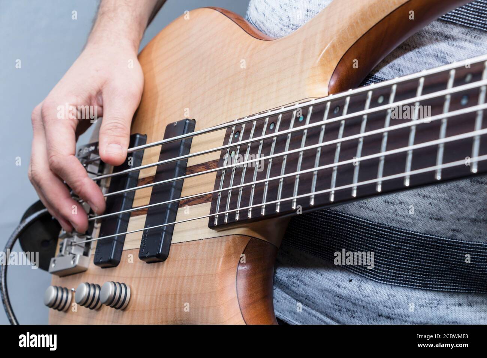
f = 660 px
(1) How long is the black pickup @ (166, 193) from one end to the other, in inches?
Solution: roughly 3.5 inches
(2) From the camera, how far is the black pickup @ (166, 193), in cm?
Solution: roughly 40.6 centimetres
